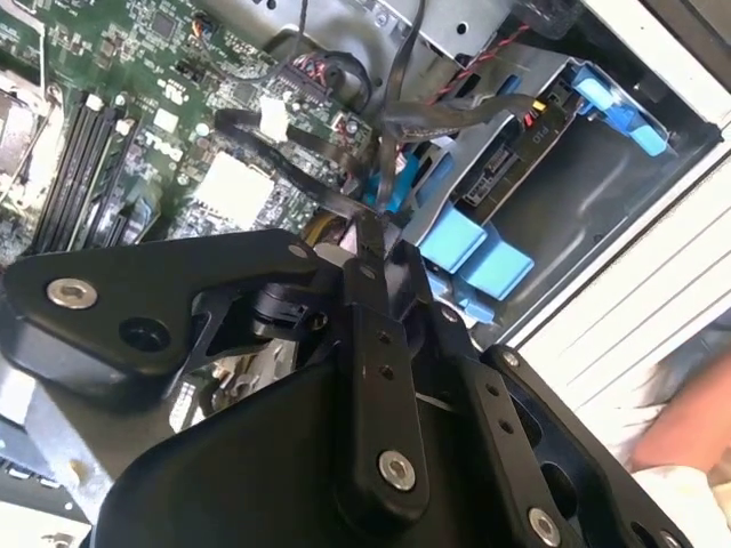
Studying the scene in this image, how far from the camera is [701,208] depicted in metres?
0.374

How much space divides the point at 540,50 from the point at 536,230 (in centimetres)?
9.6

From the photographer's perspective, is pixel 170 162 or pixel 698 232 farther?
pixel 698 232

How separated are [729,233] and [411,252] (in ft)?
1.263

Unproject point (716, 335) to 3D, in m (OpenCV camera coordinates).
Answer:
(0.536, 0.095, 0.681)

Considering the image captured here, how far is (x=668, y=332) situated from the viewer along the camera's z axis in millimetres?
447

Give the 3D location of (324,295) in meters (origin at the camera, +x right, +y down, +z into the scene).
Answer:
(-0.010, 0.005, 0.110)

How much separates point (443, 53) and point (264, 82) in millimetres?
130

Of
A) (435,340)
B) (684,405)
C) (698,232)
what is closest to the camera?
(435,340)

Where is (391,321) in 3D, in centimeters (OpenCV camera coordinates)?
(0.6, 1.0, 9.6)

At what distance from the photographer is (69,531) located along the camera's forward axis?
29.6 centimetres

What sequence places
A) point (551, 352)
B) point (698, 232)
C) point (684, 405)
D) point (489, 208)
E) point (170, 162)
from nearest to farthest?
1. point (489, 208)
2. point (170, 162)
3. point (698, 232)
4. point (551, 352)
5. point (684, 405)

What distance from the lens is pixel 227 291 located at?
92 mm

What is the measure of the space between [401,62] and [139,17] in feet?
0.570

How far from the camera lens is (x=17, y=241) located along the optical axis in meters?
0.344

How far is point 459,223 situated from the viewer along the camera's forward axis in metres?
0.202

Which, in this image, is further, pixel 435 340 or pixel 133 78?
pixel 133 78

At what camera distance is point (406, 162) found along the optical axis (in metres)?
0.253

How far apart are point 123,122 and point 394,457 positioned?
0.298 meters

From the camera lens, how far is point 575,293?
21.0cm

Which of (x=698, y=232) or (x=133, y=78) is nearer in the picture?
(x=133, y=78)

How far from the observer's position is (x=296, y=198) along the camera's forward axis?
0.335 metres

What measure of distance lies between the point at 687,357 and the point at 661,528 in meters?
0.736
